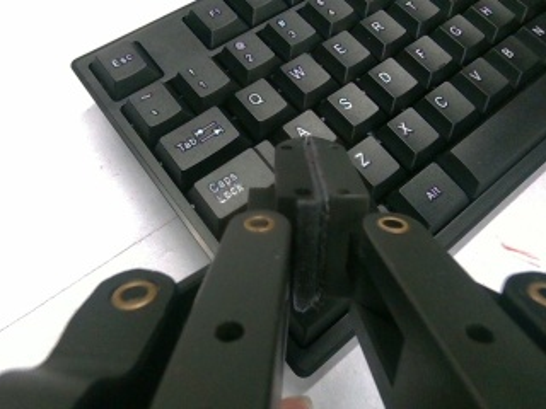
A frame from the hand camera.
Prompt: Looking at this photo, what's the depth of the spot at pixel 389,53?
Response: around 13.5 cm

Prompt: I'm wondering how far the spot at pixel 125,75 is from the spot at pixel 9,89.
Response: around 5.6 cm

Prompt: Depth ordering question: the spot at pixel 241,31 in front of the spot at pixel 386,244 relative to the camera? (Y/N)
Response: N

